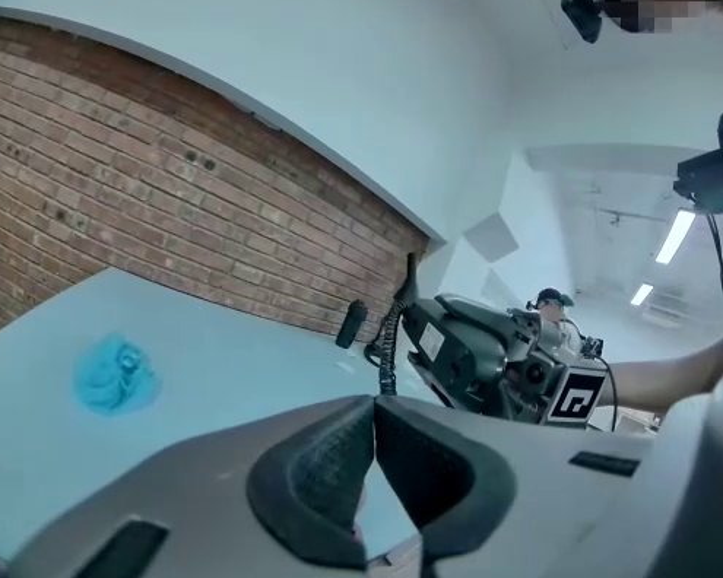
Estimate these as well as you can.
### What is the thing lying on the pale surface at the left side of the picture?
It's a crumpled bundle of thin, bright blue material.

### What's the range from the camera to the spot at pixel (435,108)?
81.3 centimeters

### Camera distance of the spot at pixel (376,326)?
116.1 centimeters

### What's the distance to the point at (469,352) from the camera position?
14.9 centimeters

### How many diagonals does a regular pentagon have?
A regular pentagon has five diagonals.

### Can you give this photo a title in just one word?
Gripper

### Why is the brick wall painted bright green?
The brick wall isn't green; its bricks are reddish-brown.

